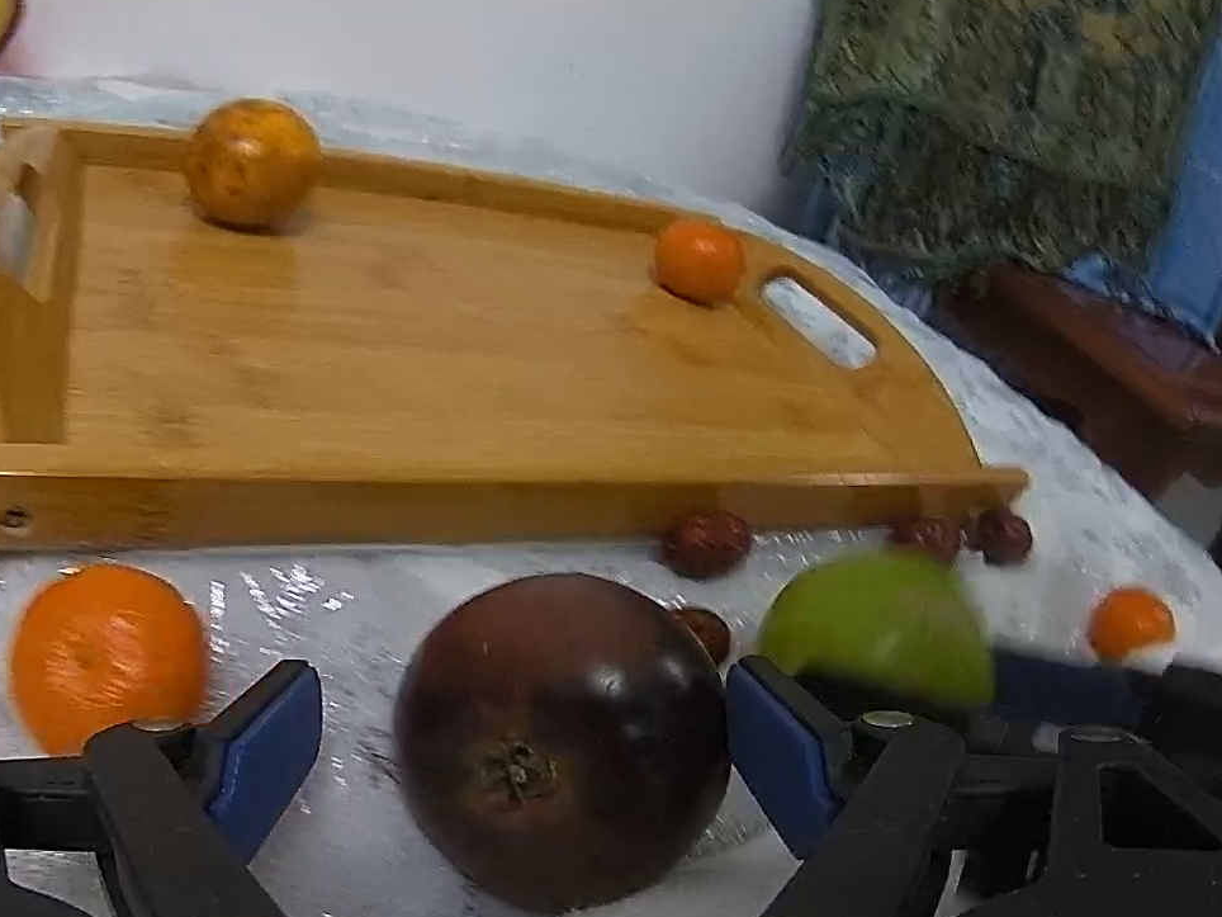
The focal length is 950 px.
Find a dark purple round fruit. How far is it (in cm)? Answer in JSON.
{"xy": [559, 738], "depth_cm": 12.4}
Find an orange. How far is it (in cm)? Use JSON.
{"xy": [105, 656], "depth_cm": 15.7}
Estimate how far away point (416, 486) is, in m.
0.225
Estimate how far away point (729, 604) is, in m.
0.262
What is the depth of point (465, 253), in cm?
40.9
